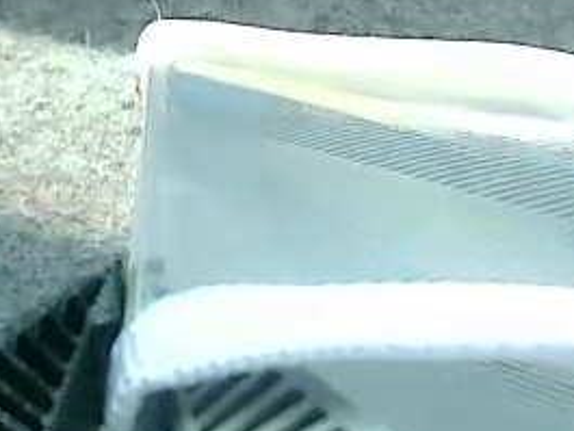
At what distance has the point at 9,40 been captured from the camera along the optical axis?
0.293 m

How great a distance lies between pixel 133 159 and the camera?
0.926 ft

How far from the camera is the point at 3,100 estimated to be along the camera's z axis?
28.4 centimetres

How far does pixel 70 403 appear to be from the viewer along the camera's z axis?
111 mm

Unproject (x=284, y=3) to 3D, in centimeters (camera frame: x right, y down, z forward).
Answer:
(0.0, -6.8, 31.4)

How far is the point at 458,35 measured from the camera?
0.318 metres

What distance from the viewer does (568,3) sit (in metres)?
0.329

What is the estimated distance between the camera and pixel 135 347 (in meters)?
0.117

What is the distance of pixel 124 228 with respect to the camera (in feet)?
0.895

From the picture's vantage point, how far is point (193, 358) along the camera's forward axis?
4.47 inches

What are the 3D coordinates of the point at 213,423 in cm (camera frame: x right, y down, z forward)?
(-0.8, 2.3, 10.9)

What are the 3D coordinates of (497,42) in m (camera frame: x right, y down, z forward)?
(0.066, -0.055, 0.318)
